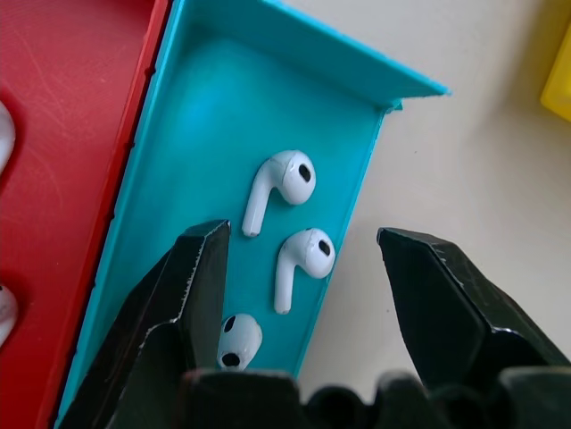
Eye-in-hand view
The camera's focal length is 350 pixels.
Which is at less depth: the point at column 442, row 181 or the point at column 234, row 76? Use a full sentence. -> Of the point at column 442, row 181 and the point at column 234, row 76, the camera is closer to the point at column 234, row 76.
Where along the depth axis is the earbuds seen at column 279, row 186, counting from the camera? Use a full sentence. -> From the lens, the earbuds seen at column 279, row 186 is about 108 millimetres away.
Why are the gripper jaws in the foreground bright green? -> The gripper jaws in the foreground are not bright green; they are black.
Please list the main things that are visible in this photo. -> White earbuds, a turquoise tray, a red tray, part of a yellow object and black gripper jaws.
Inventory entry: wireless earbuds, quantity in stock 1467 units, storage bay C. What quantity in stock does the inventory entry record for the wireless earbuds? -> The inventory entry records a quantity of 1467 units in stock.
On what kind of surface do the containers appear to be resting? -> The containers appear to be resting on a plain, light-coloured surface.
